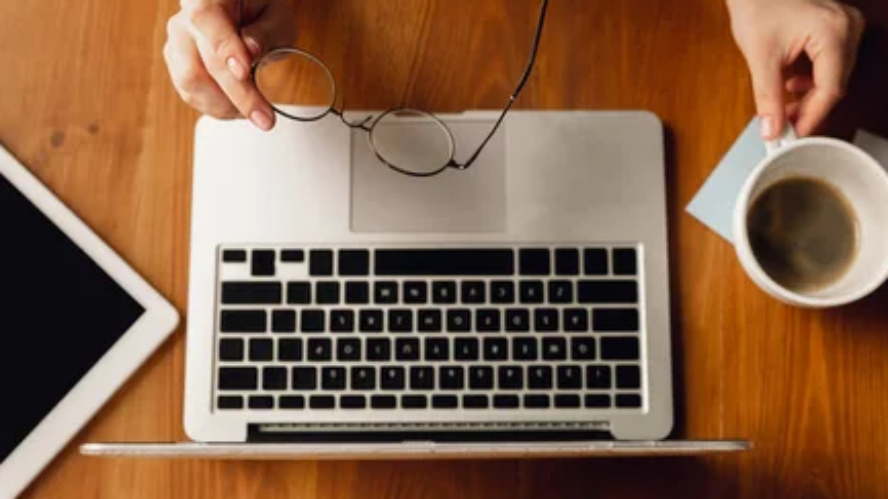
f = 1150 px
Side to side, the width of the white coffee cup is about 10.3 cm.
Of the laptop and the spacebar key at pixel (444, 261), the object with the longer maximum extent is the laptop.
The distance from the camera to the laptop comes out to 71.4 cm.
